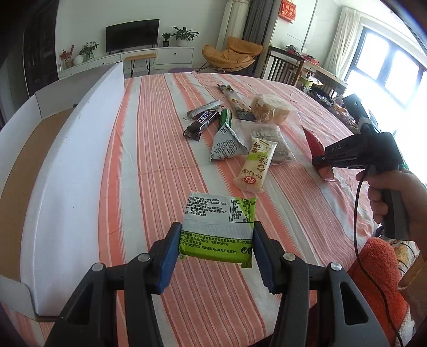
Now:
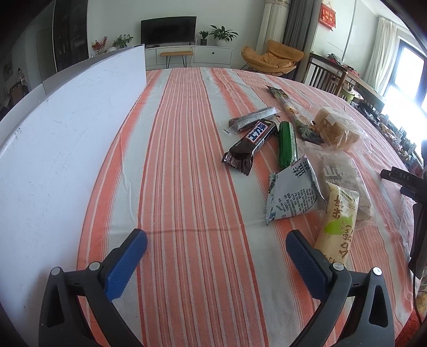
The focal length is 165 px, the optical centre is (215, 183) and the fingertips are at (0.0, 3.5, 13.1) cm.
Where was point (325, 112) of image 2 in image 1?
[258, 97]
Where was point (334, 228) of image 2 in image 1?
[252, 157]
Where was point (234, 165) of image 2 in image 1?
[190, 136]
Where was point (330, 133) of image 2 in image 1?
[261, 112]
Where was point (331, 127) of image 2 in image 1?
[261, 108]
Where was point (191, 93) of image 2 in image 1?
[159, 96]
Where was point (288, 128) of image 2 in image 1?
[226, 112]
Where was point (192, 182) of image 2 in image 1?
[166, 148]
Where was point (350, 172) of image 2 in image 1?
[272, 134]
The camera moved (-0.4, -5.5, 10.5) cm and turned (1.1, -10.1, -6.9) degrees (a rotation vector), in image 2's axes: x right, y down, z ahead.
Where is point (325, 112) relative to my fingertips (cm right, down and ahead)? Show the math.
In image 1: (258, 97)
Lens distortion: too large to triangulate
Depth by eye ≈ 20.5 cm
Right of the camera ≈ 18.0 cm
Down from the camera ≈ -11.6 cm
From the fingertips = (right, down, depth) - fingertips = (18.0, -11.6, 20.5) - (0.0, 3.5, 13.1) = (18.0, -15.1, 7.4) cm
If I closed now, would that point be between the fingertips? no
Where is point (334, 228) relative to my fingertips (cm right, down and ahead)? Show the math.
In image 1: (252, 157)
Lens distortion: too large to triangulate
Depth by eye ≈ 10.1 cm
Right of the camera ≈ 9.4 cm
Down from the camera ≈ 3.6 cm
From the fingertips = (right, down, depth) - fingertips = (9.4, 3.6, 10.1) - (0.0, 3.5, 13.1) = (9.4, 0.1, -3.0) cm
If I closed now, would that point be between the fingertips? no
